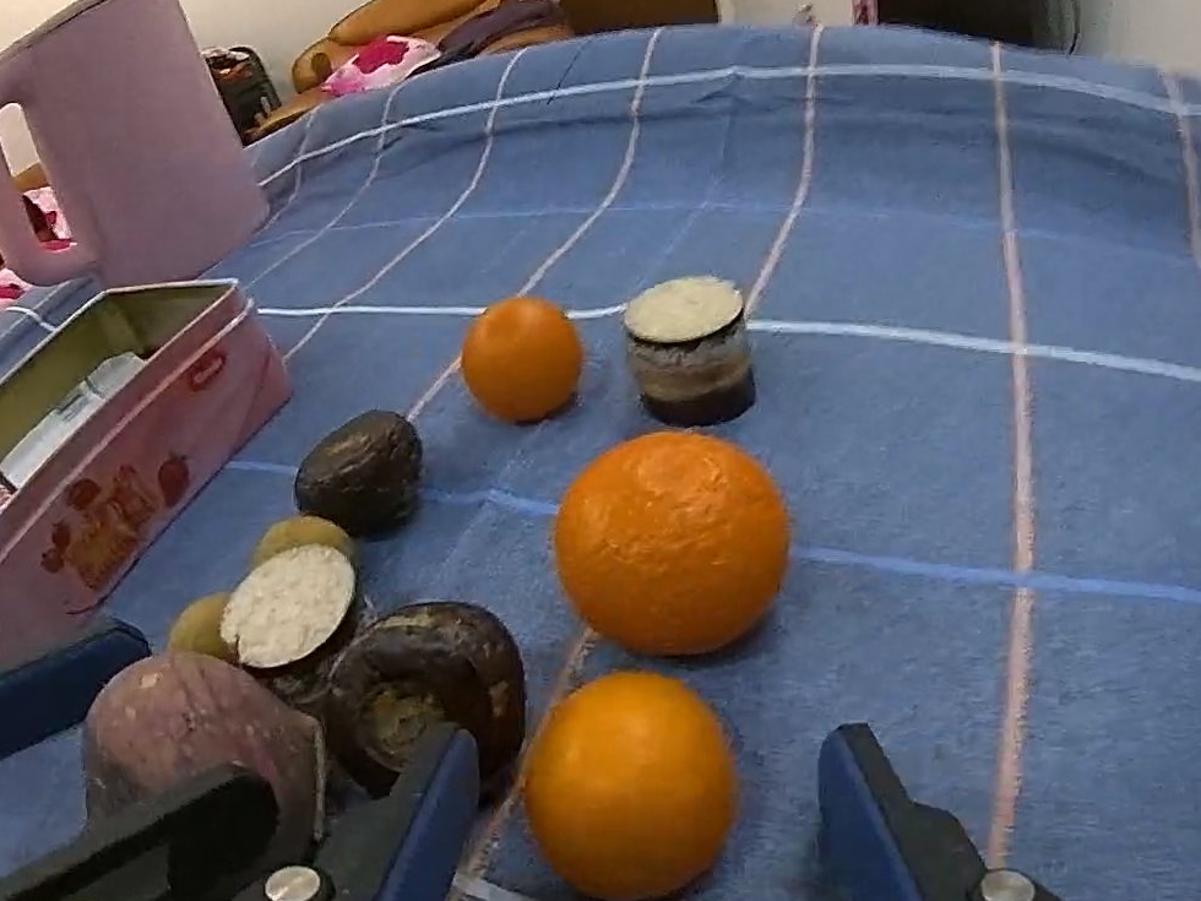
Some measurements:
If the camera pans steadily, which direction, left or right, keeps the kettle at (134, 139) in view the longest?
A) right
B) left
B
If I put my fingers on the right side of the kettle at (134, 139), from the camera's view, are they between the kettle at (134, 139) and the small orange at (631, 775)?
A) yes
B) no
A
To focus on the dark oval fruit at (359, 477) instead of the small orange at (631, 775), should a photographer set the lens nearer or farther?
A) nearer
B) farther
B
Someone faces the lens and wants the dark oval fruit at (359, 477). Starting from the small orange at (631, 775), which way should they reach, their left or right?
A) right
B) left
A
